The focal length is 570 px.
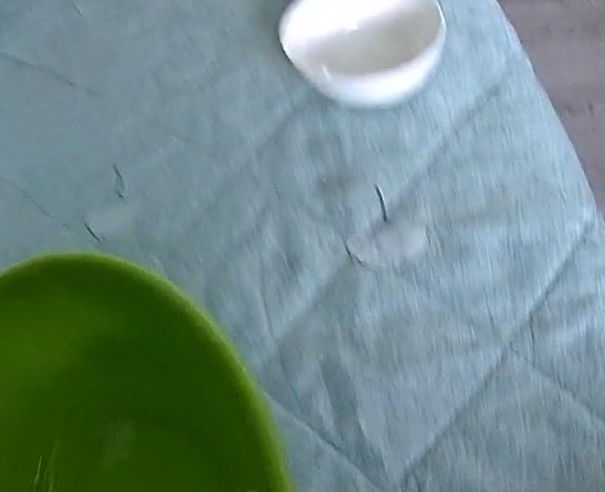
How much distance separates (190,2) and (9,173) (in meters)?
0.218

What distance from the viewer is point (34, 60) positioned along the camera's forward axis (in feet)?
1.664

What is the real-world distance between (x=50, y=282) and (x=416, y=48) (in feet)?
1.080

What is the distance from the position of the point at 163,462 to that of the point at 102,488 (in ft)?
0.069

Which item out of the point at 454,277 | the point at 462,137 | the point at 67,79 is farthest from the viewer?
the point at 67,79

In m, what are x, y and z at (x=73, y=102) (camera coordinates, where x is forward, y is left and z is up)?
(0.457, 0.194, 0.131)

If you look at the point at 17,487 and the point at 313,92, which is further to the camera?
the point at 313,92

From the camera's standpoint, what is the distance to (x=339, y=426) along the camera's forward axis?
0.944 feet

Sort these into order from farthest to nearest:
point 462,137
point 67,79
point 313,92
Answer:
point 67,79 > point 313,92 > point 462,137

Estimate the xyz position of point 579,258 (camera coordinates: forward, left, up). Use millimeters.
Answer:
(299, -157, -1)

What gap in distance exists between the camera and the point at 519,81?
1.193 feet

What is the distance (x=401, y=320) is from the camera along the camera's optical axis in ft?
1.005

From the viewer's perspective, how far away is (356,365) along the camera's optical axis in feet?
0.989

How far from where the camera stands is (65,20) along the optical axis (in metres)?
0.526

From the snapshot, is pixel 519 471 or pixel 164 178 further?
pixel 164 178

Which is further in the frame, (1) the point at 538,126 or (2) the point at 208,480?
(1) the point at 538,126

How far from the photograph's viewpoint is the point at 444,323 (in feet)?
0.984

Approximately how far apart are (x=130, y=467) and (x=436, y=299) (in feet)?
0.695

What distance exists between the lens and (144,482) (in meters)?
0.132

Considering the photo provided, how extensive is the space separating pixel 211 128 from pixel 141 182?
0.062 meters

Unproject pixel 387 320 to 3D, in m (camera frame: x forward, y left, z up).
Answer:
(0.309, -0.046, -0.040)

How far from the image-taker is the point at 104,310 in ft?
0.401

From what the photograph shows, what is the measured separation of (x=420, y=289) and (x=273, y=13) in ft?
0.884
